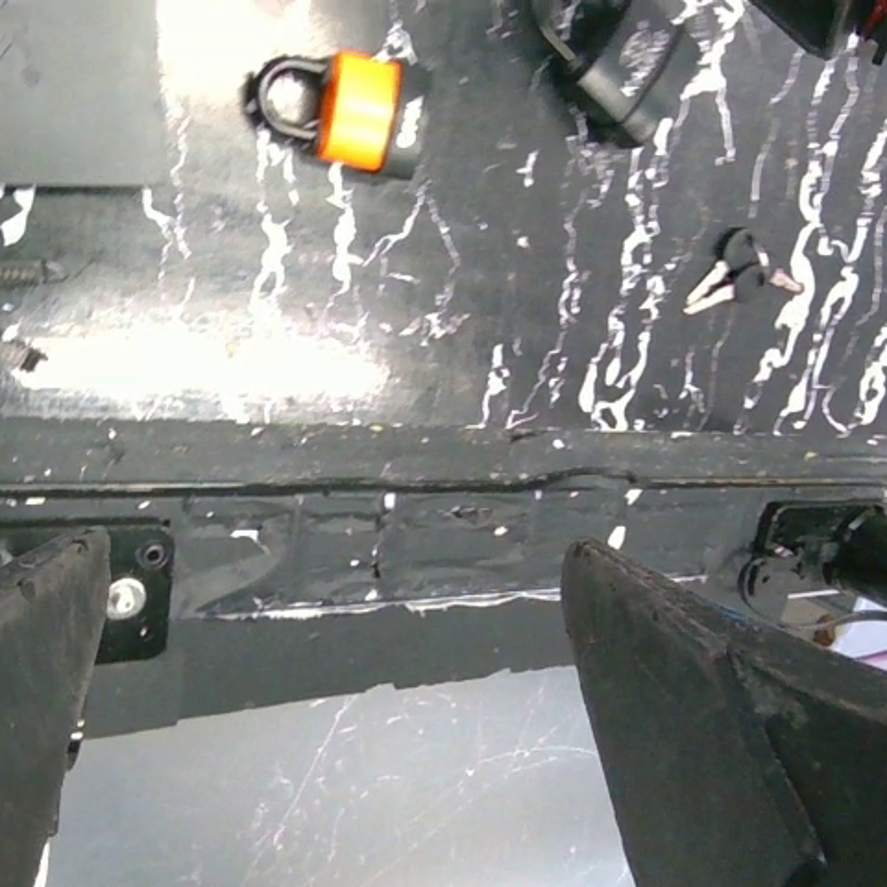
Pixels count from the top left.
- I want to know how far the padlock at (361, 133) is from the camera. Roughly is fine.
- That's 0.33 metres.
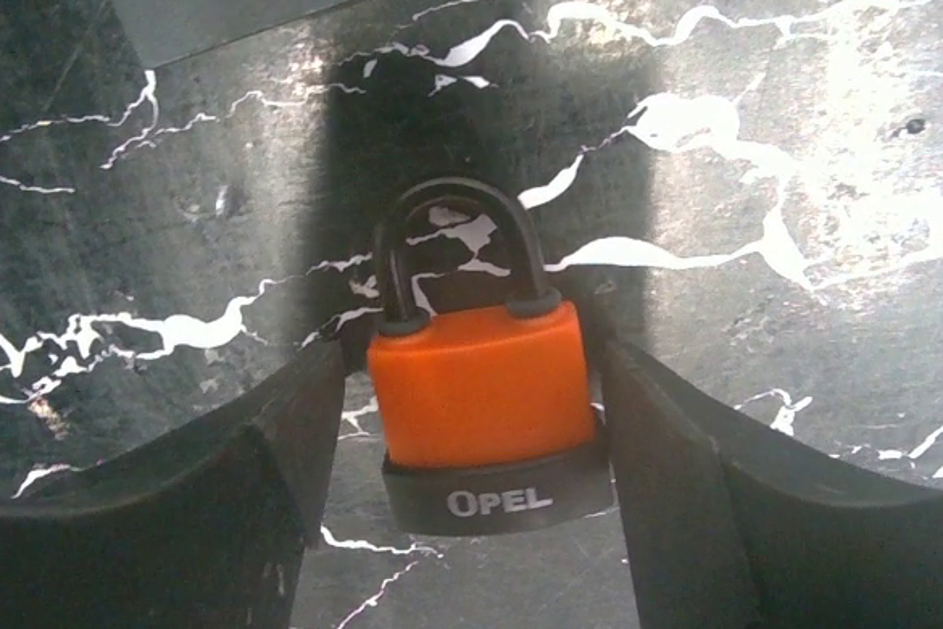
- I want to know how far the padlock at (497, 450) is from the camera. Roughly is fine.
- That's 0.14 metres.
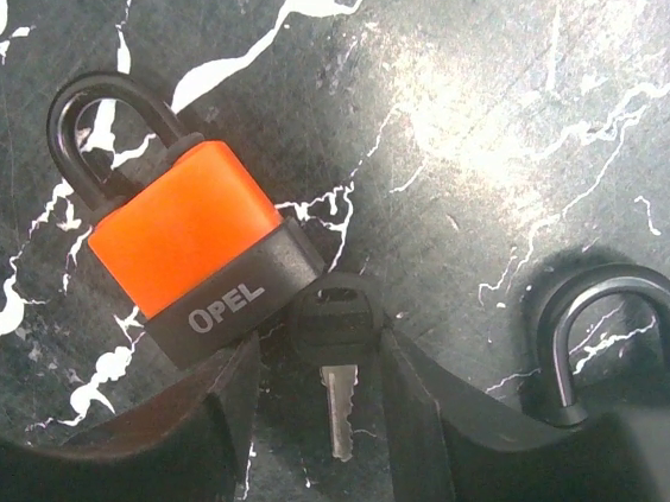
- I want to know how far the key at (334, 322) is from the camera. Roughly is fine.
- That's 0.15 metres.
